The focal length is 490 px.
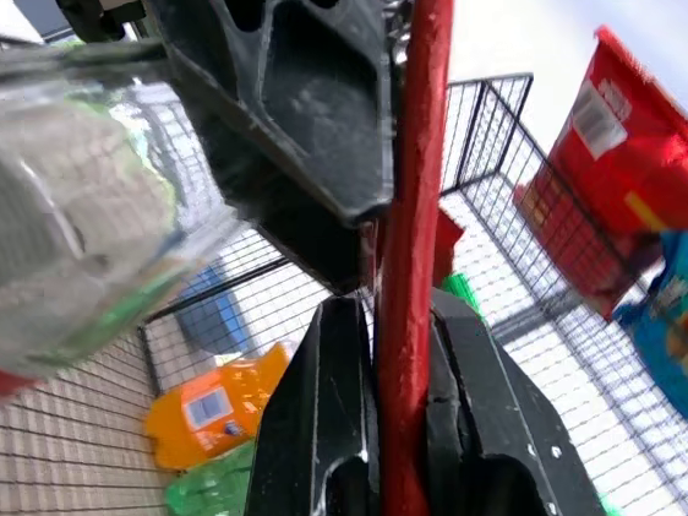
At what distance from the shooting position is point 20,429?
0.725ft

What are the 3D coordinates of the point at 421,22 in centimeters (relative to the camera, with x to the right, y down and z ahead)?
(1.0, -3.1, 6.4)

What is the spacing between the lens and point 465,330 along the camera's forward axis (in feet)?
0.234

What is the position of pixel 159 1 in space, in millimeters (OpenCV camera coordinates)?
(-23, -32, 59)

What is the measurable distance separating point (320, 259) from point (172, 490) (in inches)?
12.79

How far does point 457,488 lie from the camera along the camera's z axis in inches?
2.29

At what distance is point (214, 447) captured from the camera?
1.175 feet

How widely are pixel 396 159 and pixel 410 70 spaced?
0.039ft

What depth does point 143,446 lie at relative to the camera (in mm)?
334

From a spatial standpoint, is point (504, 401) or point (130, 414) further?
point (130, 414)

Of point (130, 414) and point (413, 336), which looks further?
point (130, 414)

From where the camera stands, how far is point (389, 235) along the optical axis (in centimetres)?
6.4

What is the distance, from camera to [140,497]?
29.8 cm

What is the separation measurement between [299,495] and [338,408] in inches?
0.45

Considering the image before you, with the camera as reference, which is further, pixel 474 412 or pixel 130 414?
pixel 130 414

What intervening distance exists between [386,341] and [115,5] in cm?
9.7

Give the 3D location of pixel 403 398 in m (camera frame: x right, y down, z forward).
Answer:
(0.007, 0.018, 0.061)

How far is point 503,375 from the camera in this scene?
65 millimetres

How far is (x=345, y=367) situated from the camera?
6.8cm

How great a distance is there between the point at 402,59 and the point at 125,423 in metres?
0.332

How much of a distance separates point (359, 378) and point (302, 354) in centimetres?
1.0
